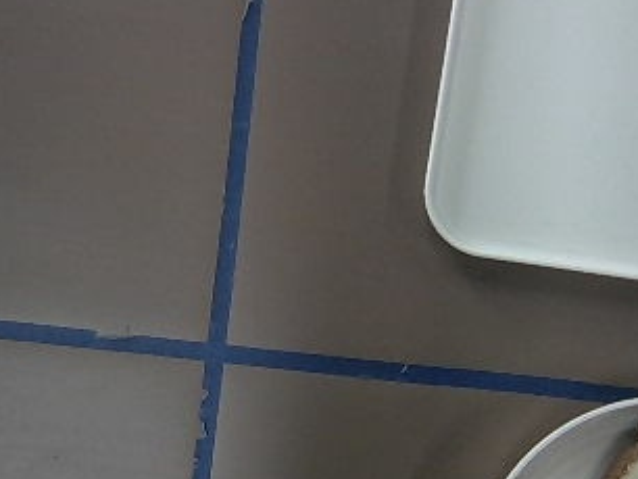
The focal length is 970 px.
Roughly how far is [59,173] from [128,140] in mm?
40

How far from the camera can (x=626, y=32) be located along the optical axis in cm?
53.2

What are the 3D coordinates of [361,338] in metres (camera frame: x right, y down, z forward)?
(0.023, 0.053, 0.514)

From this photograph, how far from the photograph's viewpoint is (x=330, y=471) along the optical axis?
0.51 meters

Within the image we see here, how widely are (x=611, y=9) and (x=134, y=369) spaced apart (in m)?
0.31

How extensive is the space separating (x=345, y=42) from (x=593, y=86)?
132mm

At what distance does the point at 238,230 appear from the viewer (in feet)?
1.69

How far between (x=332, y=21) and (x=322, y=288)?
14.0cm

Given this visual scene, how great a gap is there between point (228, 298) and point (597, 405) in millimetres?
205

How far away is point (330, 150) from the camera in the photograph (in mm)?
520

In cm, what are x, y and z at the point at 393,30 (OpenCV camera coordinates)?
(3.8, -10.9, 52.6)

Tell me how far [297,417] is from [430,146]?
160mm

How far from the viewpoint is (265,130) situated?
51.8 cm

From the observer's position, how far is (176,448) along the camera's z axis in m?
0.50

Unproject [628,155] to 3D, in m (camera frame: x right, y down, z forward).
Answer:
(0.162, -0.043, 0.528)

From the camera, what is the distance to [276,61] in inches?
20.51

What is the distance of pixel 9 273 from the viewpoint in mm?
504

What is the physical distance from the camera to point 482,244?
0.52 meters
